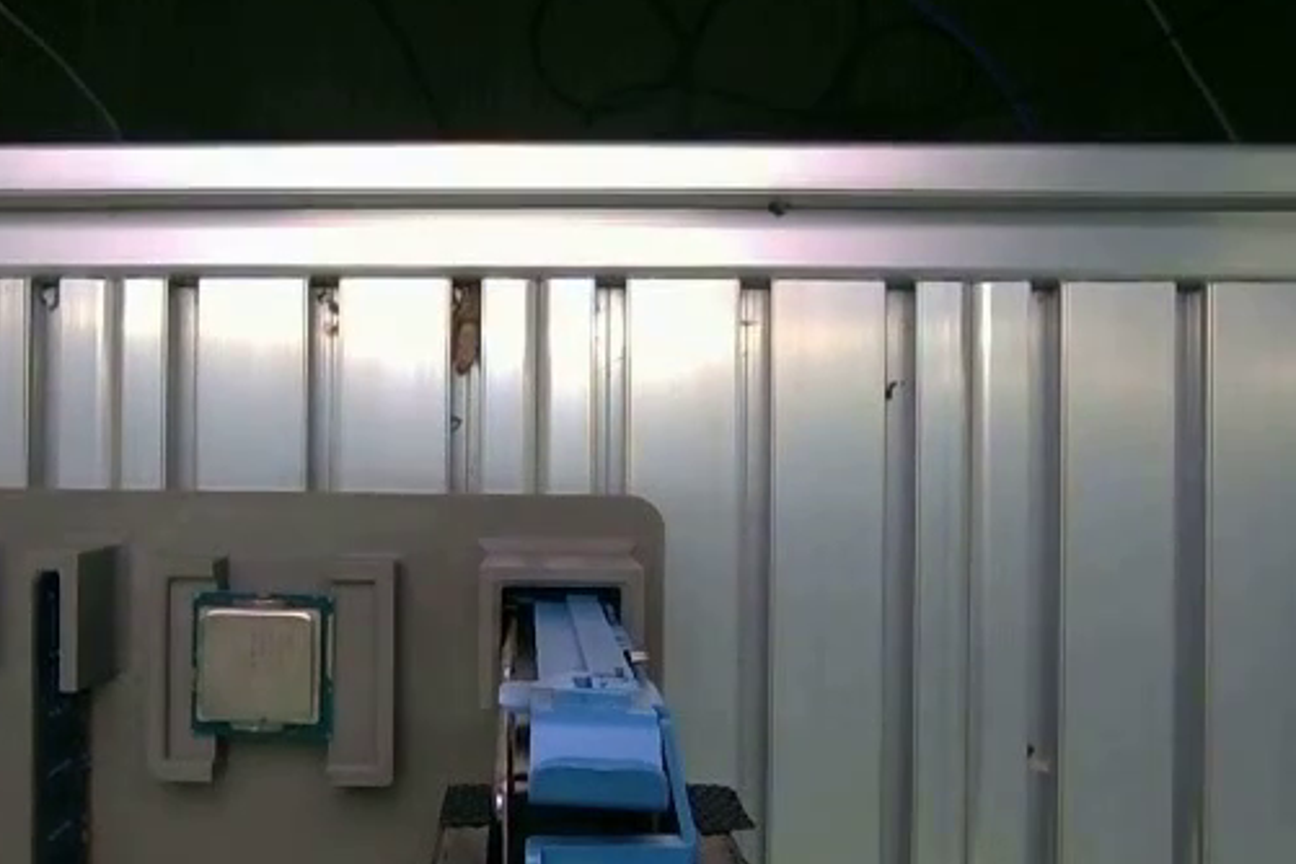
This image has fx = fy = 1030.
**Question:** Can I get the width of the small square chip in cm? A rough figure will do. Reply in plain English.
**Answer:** Approximately 3 cm.

